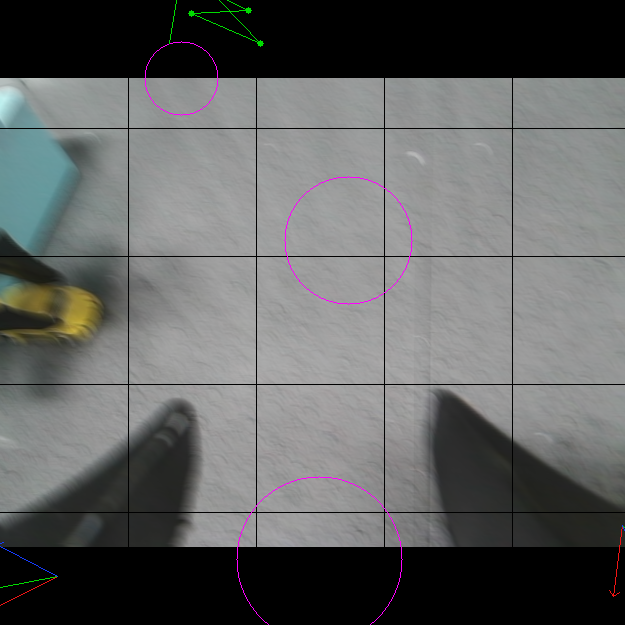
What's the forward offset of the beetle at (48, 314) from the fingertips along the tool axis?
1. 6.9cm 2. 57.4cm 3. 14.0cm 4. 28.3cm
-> 4.
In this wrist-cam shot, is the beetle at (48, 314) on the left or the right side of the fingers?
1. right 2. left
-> 2.
